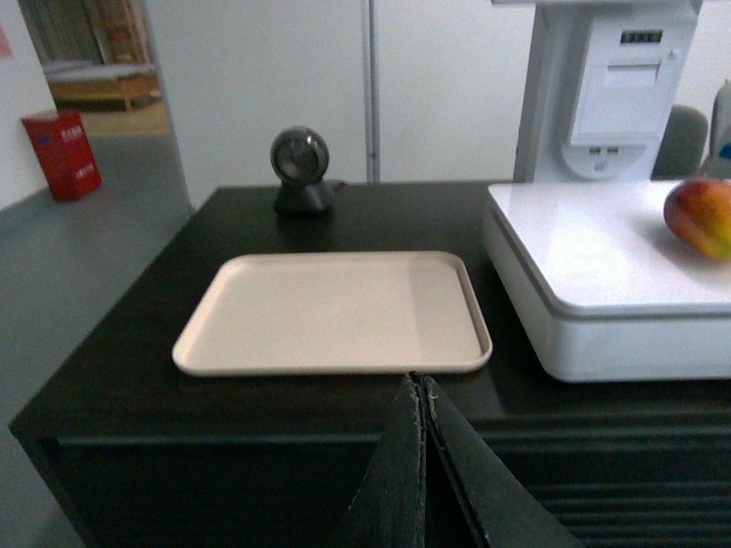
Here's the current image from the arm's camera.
Operator: Give me the range from the camera to pixel (626, 37).
Robot: Approx. 534 mm
Operator: What's the depth of pixel (575, 441) in this frame?
Robot: Approx. 371 mm
Operator: Let me know the depth of pixel (516, 180).
Robot: Approx. 709 mm
Operator: Tell me how far into the scene pixel (66, 413) sits, measured from the camera.
Robot: Approx. 386 mm
Operator: what is distance of pixel (487, 490) to the camera
Robot: Approx. 67 mm
Operator: Along the viewing direction, how far away is pixel (110, 470)?
Robot: Approx. 400 mm
Operator: Now find how far pixel (575, 441) is from pixel (626, 37).
Robot: Approx. 469 mm
Operator: Quick sanity check: pixel (50, 434) more than 200 mm out from the camera? (yes/no)
Robot: Yes
